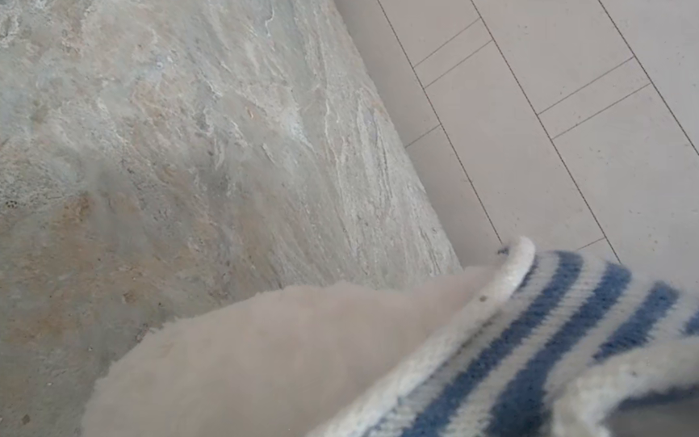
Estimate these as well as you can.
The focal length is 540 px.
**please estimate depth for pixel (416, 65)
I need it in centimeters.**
85.2

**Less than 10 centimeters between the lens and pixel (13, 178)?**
No

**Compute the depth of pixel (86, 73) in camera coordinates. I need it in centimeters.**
36.8

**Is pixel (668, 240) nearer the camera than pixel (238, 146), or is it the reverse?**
pixel (238, 146)

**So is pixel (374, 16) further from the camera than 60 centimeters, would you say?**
Yes

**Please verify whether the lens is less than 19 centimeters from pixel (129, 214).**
No

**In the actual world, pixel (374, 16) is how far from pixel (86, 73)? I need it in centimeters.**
60.2

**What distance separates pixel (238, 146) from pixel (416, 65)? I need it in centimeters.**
45.9

